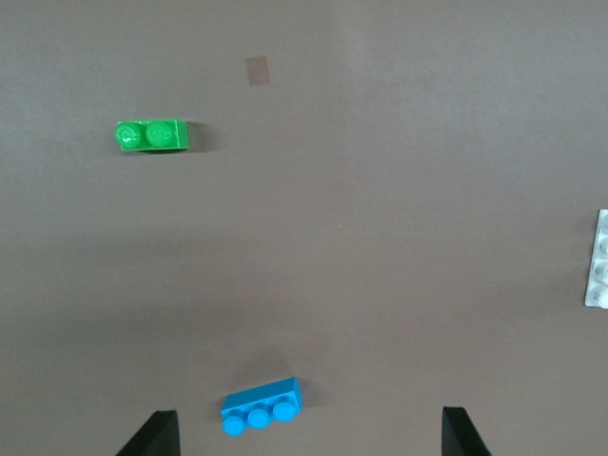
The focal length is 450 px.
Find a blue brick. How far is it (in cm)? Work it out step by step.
Position in the image: (254, 407)
Endpoints: (222, 418), (301, 396)
Apparent span = √((301 − 222)² + (418 − 396)²) = 82 px
Physical span ≈ 9.8 cm
Depth = focal length × physical span ÷ apparent span = 450 × 9.8 ÷ 82 = 53.8 cm
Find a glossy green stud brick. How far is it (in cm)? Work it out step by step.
Position in the image: (155, 134)
Endpoints: (116, 135), (187, 135)
Apparent span = 187 − 116 = 71 px
Physical span ≈ 7.2 cm
Depth = focal length × physical span ÷ apparent span = 450 × 7.2 ÷ 71 = 45.6 cm
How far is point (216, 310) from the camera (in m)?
0.56
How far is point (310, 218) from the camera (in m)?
0.54
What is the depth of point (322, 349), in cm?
57.7
